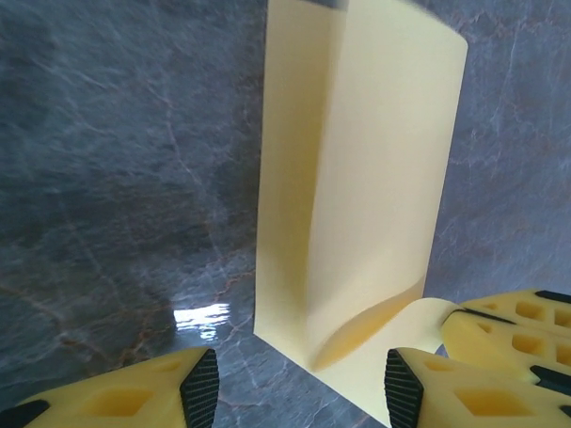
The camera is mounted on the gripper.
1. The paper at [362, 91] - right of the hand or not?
yes
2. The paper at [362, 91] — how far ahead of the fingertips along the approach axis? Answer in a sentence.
The forward offset of the paper at [362, 91] from the gripper's fingertips along the gripper's axis is 4.9 cm.
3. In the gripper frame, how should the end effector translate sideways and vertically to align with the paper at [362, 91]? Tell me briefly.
It's 1.8 cm to the right and 6.0 cm up.
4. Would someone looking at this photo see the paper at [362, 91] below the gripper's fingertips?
No.
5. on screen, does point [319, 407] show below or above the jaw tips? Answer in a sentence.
In the shot, point [319, 407] is below the jaw tips.
